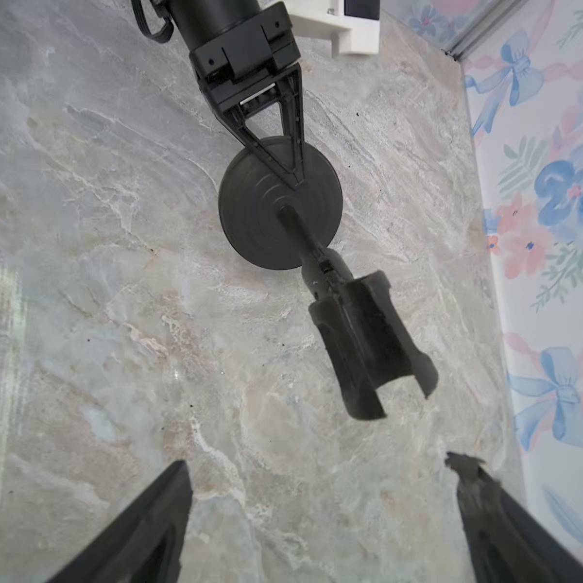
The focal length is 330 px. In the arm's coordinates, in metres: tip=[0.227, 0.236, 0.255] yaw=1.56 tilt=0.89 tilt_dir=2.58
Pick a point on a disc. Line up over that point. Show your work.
Disc: at (253, 191)
Spot straight below the gripper: (180, 414)
Error right in the picture ≈ 0.020 m
Error up in the picture ≈ 0.170 m
Picture right, in the arm's axes = (cos(yaw), sin(yaw)) = (cos(1.56), sin(1.56)) = (0.011, 1.000)
Picture up, in the arm's axes = (-sin(yaw), cos(yaw)) = (-1.000, 0.011)
Move = error right × picture right + error up × picture up = 0.020 × (0.011, 1.000) + 0.170 × (-1.000, 0.011) = (-0.170, 0.022) m
New position = tip + move = (0.227, 0.236) + (-0.170, 0.022) = (0.057, 0.258) m
Length of the move = √((-0.170)² + 0.022²) = 0.171 m
Lined up before the move (within 0.02 m)? 0.171 ≥ 0.02, so no
